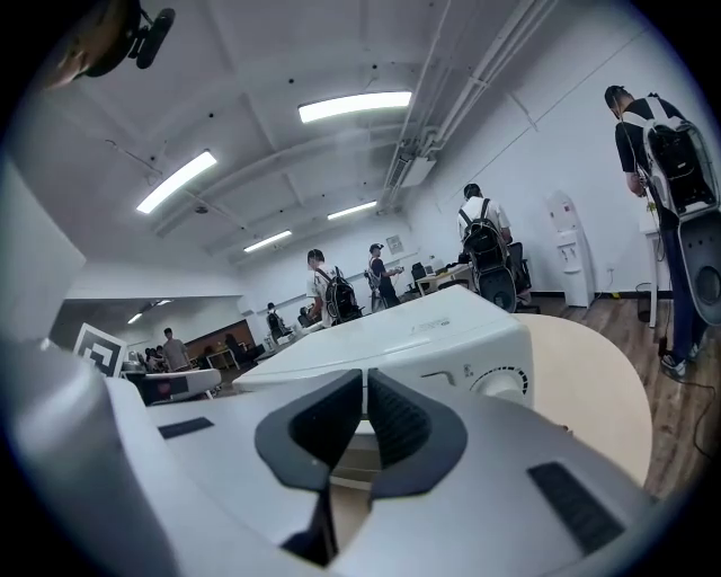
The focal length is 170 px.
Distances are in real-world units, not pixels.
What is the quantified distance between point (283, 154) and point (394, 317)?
3.176 metres

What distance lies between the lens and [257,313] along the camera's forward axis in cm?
445.5

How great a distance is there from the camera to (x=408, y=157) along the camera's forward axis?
104.76 inches

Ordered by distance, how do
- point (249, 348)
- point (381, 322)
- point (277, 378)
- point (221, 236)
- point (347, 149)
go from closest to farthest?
point (277, 378) → point (381, 322) → point (347, 149) → point (221, 236) → point (249, 348)

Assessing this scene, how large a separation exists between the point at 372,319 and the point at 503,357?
10.16 inches

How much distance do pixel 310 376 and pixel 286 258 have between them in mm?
5047

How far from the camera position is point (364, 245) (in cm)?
480.4

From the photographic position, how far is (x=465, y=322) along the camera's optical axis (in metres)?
0.151

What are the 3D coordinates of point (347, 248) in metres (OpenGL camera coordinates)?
(-0.479, 1.075, -4.759)

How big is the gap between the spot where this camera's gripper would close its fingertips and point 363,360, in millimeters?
66

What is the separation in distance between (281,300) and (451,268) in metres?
4.384

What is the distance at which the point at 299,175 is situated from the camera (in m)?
2.804

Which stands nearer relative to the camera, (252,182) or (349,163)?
(252,182)

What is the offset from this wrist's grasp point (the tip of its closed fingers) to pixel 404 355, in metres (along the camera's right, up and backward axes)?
(0.043, -0.008, -0.036)

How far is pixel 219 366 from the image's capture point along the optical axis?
395.3 centimetres

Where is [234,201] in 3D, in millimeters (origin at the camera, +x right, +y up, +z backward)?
(-2529, 1664, -2658)

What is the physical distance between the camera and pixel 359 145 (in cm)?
253.6

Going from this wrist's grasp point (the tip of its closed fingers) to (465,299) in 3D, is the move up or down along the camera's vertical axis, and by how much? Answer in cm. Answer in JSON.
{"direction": "up", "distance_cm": 3.5}

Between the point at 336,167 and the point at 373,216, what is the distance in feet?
6.979

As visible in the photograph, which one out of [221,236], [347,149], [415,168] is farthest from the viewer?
[221,236]

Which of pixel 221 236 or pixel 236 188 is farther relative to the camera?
pixel 221 236

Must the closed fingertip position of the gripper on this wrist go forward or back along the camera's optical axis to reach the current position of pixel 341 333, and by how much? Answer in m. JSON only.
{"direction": "forward", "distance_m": 0.222}

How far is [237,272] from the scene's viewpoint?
4.515 m

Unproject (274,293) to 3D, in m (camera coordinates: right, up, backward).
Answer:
(-2.575, -0.208, -4.542)

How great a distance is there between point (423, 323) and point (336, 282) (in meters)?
1.510

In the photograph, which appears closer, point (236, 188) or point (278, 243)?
point (236, 188)

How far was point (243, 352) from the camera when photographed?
13.184 ft
